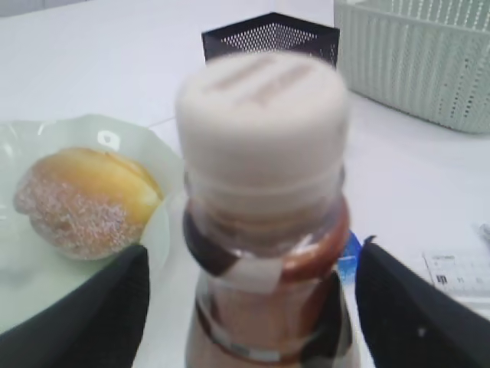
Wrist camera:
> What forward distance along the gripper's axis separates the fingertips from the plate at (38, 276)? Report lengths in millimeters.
Measured along the approach axis, the fingertips are short of the plate at (38, 276) by 101 millimeters.
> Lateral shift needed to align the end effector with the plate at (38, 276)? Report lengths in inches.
Compared with the fingertips, the plate at (38, 276) sits off to the side by 5.3 inches to the left.
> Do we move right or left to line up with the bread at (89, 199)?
To grasp the bread at (89, 199), the jaws have to slide left.
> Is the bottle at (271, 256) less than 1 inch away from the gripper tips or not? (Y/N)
N
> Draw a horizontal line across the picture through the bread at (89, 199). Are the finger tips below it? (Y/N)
Y.
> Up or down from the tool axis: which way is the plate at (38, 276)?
In the tool frame, pointing straight at the plate at (38, 276) requires the gripper to move down.
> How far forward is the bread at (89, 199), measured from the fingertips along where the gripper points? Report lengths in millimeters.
The axial distance from the jaws to the bread at (89, 199) is 87 millimeters.
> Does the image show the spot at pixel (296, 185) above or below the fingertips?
In the image, the spot at pixel (296, 185) is above the fingertips.
